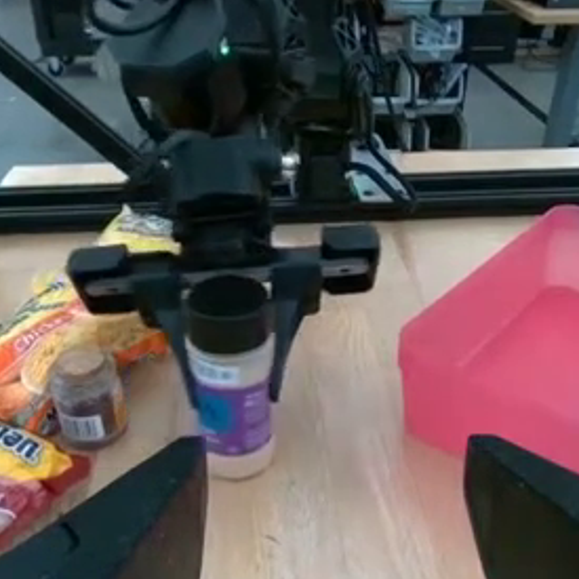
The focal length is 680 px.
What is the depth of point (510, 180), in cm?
71.0
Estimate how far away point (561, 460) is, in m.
0.36
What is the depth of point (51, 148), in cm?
298.0
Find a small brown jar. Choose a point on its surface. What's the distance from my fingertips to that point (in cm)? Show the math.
Where the fingertips would meet: at (335, 458), depth: about 10.9 cm
Small brown jar: at (87, 392), depth: about 39.5 cm
Forward = object depth - fingertip depth = 39.5 - 10.9 = 28.6 cm
Right of the fingertips: about -11.6 cm
Down from the fingertips: about 1.0 cm
Straight-line distance = sqrt(forward^2 + right^2 + down^2) = sqrt(28.6^2 + (-11.6)^2 + 1.0^2) = 30.9 cm
